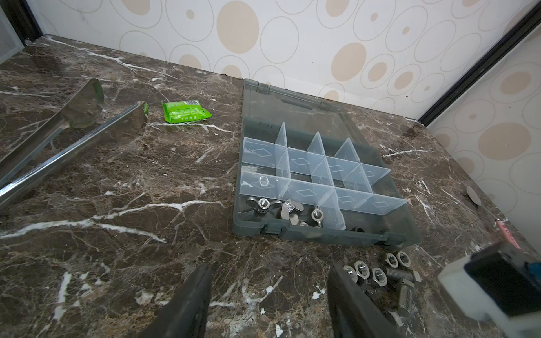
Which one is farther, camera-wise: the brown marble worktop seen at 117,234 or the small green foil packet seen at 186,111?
The small green foil packet.
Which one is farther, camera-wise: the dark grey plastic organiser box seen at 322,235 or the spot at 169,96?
The spot at 169,96.
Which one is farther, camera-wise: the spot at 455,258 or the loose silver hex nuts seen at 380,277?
The spot at 455,258.
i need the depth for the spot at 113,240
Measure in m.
0.222m.
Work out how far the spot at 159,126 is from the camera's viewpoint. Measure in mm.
344mm.
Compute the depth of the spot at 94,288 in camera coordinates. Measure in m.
0.193m.
